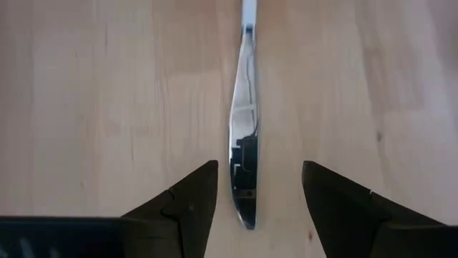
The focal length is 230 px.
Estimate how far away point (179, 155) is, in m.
0.154
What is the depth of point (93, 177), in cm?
15.6
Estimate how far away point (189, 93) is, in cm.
15.8
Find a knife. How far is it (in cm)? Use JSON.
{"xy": [244, 119], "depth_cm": 15.3}
